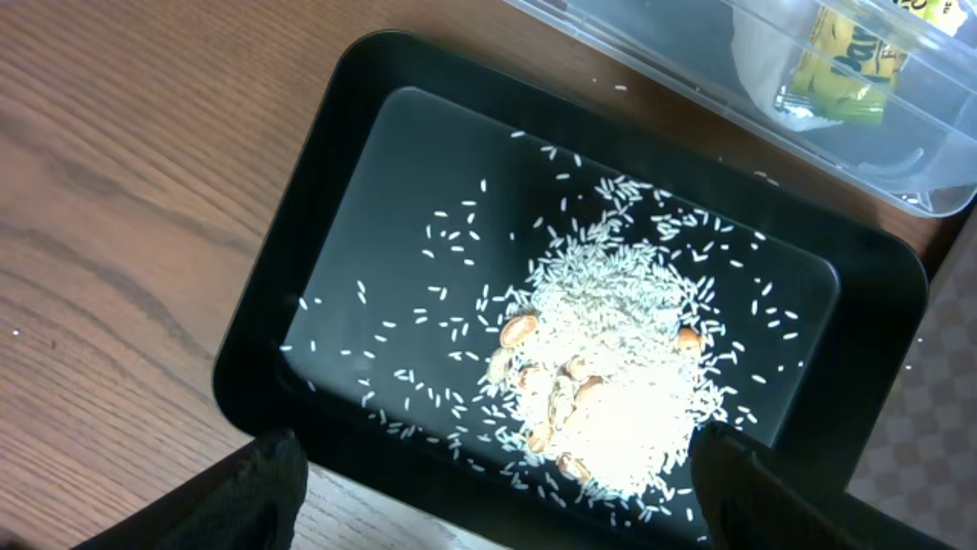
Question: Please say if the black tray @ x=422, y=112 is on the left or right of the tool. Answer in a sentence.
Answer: Compared with the jaws, the black tray @ x=422, y=112 is off to the left.

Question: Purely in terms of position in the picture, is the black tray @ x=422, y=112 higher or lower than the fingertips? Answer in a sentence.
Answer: The black tray @ x=422, y=112 is higher in the picture.

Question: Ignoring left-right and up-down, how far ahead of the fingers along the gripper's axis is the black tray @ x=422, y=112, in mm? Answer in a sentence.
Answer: Ignoring sideways offset, the black tray @ x=422, y=112 is ahead of the fingertips along the gripper's pointing direction by 189 mm.

